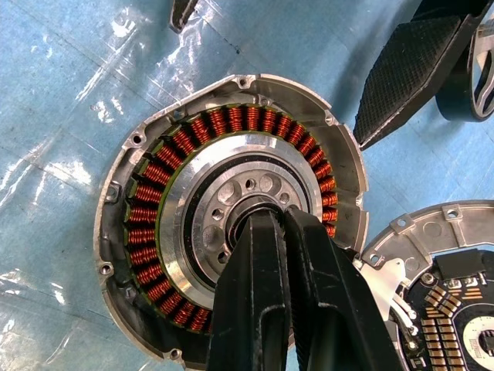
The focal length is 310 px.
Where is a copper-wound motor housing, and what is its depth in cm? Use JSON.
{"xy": [252, 141], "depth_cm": 9.7}
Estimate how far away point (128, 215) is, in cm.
9.0
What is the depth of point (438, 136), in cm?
20.8
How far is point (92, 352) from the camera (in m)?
0.124
